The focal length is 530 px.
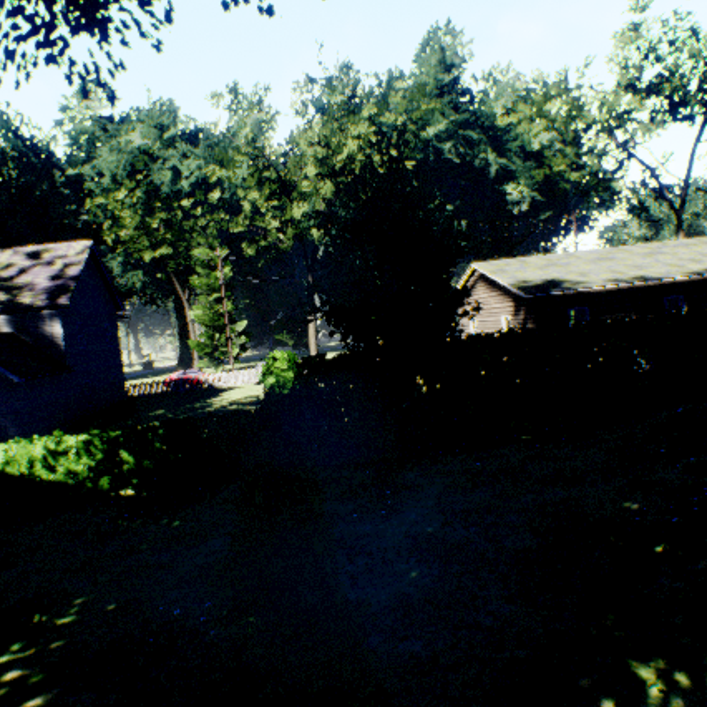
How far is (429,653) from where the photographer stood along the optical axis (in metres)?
6.62

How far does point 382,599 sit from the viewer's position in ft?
26.1

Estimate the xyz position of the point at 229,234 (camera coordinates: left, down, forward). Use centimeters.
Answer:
(1817, -1720, 7587)

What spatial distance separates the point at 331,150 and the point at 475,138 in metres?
35.0

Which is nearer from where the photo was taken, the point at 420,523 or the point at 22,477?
the point at 420,523

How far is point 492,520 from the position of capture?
10433 millimetres

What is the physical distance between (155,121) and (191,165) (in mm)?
6717

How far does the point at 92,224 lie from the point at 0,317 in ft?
168

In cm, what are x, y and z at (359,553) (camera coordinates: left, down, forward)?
(-7, 356, 956)

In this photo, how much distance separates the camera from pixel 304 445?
10612 mm

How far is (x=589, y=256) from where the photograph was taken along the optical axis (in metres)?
31.0

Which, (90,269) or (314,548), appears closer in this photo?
(314,548)

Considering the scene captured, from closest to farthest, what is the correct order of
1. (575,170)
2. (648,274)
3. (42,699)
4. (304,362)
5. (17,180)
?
(42,699)
(304,362)
(648,274)
(17,180)
(575,170)

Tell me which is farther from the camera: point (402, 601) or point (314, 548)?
point (402, 601)

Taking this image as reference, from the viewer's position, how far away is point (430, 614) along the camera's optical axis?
7.43 meters

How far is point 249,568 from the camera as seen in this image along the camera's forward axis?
532 centimetres

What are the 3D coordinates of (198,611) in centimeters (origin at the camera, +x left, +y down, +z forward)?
(239, 395, 808)

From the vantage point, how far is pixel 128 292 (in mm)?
73157

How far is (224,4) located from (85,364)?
26044 mm

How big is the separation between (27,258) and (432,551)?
3219 centimetres

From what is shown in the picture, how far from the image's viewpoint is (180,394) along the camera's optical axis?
4270 centimetres

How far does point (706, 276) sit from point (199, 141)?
2405 inches

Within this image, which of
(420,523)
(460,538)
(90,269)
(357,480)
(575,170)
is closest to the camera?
(460,538)
